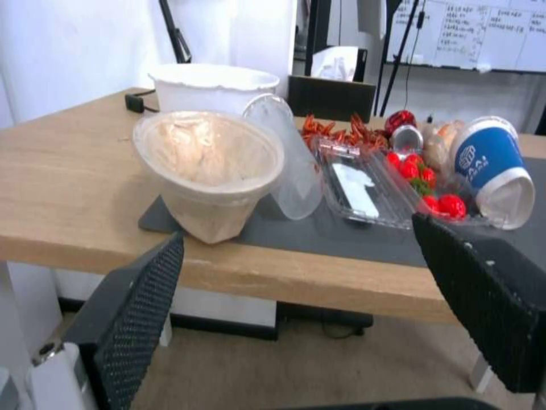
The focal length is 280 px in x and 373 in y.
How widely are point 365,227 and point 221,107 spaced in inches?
8.98

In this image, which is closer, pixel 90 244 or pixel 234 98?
pixel 90 244

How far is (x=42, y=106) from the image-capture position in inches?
33.78

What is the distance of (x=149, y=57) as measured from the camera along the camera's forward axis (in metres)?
0.791

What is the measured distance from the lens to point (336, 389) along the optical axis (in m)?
0.982

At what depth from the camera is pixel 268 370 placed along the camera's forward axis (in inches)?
39.68

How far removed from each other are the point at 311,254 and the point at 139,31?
77.0cm

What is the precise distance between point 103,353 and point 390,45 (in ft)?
8.734

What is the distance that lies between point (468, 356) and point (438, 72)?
215.1 centimetres

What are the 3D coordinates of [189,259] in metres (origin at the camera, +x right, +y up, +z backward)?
(-0.073, -0.032, -0.242)

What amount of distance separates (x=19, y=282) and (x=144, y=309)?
3.779 ft

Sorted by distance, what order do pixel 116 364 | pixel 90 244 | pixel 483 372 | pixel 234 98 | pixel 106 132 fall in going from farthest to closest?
pixel 483 372 → pixel 106 132 → pixel 234 98 → pixel 90 244 → pixel 116 364

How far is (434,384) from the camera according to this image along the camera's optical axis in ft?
3.378

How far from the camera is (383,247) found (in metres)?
0.279

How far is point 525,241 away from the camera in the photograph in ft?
0.995

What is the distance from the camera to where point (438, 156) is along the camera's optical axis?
0.432 meters

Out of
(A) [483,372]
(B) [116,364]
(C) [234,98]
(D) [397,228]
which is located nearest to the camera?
(B) [116,364]

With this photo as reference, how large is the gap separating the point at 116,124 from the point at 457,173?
1.917 feet

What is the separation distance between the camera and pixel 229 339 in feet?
3.588

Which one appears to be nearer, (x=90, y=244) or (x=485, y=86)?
(x=90, y=244)

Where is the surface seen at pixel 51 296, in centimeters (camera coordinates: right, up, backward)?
(-84.2, -24.1, -103.9)

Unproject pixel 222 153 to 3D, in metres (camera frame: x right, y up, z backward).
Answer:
(-0.063, 0.053, -0.339)

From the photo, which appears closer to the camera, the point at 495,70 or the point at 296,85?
the point at 296,85
